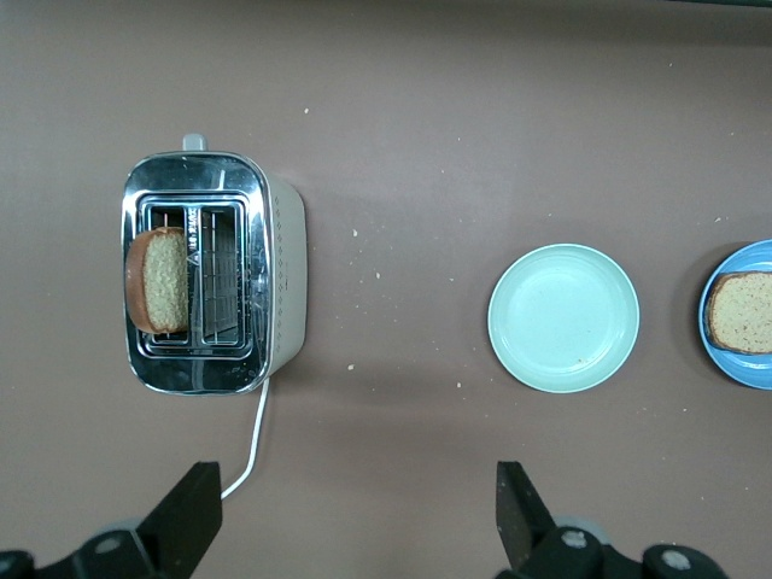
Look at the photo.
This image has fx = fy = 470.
What forward distance along the gripper's axis separates the fingertips from the toaster?
[1] 0.332 meters [2] 0.195 meters
[1] 0.332 meters
Looking through the gripper camera, what's the vertical distance between the gripper's aim line and the toaster?
[1] 0.051 meters up [2] 0.051 meters down
[1] 0.051 meters up
To grab the toaster, do I steer left or right?
[1] right [2] left
[2] left
